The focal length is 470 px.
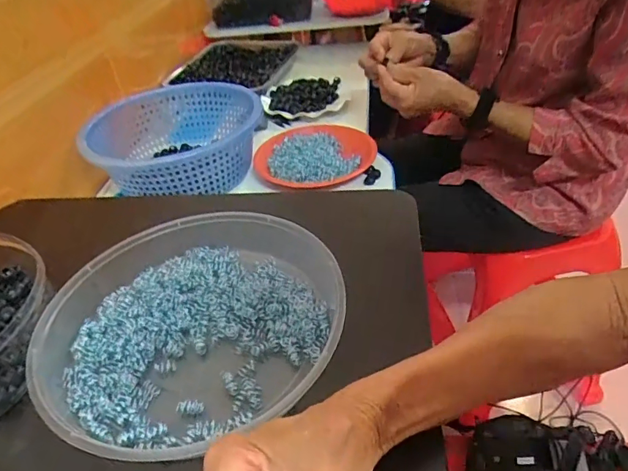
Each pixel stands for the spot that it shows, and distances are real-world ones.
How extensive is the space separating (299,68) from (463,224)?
2.299 feet

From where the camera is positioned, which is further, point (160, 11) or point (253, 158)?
point (160, 11)

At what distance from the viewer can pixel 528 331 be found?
0.310 m

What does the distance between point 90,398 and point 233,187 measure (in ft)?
1.501

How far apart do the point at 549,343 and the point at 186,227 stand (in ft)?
1.056

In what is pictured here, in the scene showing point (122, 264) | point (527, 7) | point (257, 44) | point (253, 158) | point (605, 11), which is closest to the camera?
point (122, 264)

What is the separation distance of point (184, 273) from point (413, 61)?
532 millimetres

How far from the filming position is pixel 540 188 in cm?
74.1

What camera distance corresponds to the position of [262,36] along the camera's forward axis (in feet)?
4.245

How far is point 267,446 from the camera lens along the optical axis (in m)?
0.223

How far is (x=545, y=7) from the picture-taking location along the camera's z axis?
613 millimetres

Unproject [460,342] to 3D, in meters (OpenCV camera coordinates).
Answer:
(0.092, 0.067, 0.296)

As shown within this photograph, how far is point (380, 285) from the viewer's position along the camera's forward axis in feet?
2.532

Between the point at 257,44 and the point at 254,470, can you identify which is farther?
the point at 257,44

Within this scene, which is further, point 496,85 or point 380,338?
point 380,338

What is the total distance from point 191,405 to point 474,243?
639 millimetres

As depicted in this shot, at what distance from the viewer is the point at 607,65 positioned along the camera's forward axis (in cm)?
57.9

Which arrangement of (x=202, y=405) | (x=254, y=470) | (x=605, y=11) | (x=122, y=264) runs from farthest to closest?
1. (x=605, y=11)
2. (x=122, y=264)
3. (x=202, y=405)
4. (x=254, y=470)

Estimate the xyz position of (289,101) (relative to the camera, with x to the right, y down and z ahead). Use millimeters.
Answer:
(-50, -271, 953)

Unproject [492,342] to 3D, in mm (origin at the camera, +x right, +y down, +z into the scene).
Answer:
(114, 68, 301)

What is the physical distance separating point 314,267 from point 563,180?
1.645ft

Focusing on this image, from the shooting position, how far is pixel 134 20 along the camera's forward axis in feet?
4.819

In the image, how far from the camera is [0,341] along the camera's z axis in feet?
1.238
